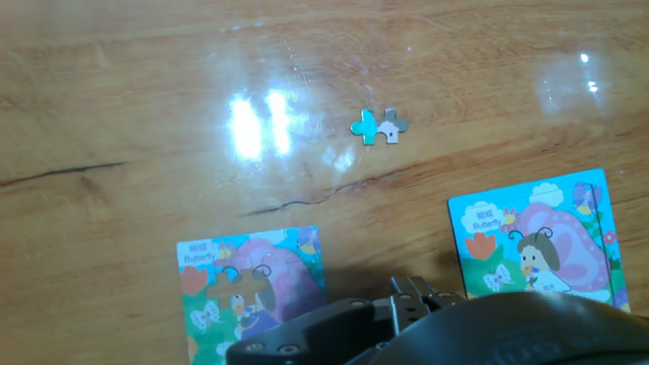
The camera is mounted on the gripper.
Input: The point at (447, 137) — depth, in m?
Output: 0.413 m
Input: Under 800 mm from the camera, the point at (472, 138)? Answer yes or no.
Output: Yes
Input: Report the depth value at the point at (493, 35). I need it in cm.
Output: 41.8 cm
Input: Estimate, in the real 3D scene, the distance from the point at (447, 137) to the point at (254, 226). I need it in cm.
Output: 19.0 cm
